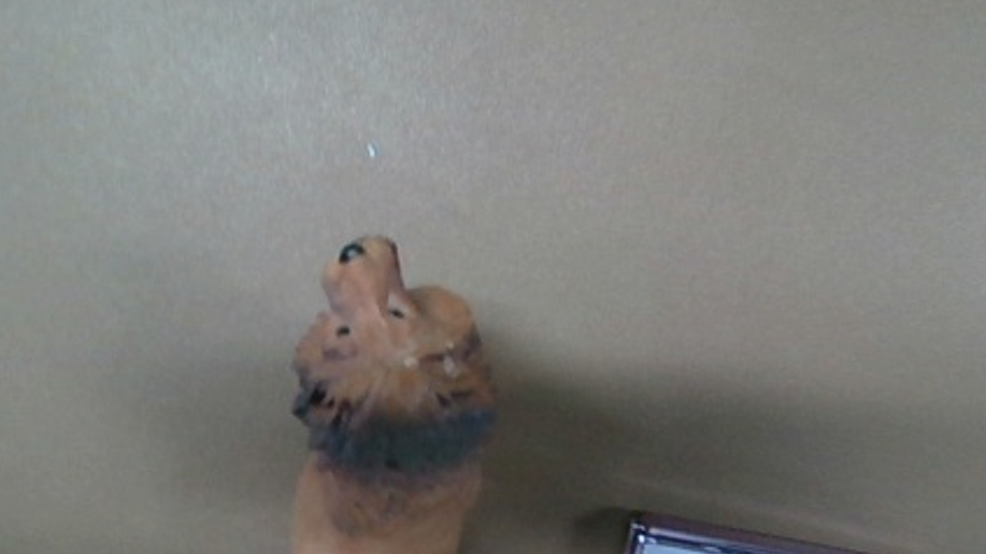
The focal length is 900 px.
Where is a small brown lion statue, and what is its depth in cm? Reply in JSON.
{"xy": [373, 515], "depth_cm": 14.7}
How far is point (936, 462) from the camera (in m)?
0.212
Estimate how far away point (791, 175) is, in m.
0.204
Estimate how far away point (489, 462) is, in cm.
20.5
